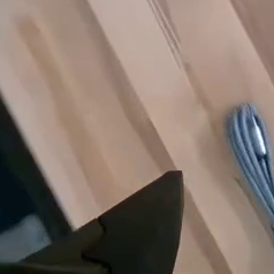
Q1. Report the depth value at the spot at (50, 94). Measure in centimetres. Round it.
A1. It's about 31 centimetres away.

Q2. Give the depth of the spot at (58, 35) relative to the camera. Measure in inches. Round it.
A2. The spot at (58, 35) sits about 12 inches away.

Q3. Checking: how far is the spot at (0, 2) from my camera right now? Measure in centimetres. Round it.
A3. 31 centimetres, roughly.

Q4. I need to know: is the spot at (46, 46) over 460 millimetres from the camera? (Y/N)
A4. N

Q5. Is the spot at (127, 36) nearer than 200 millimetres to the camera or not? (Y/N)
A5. N

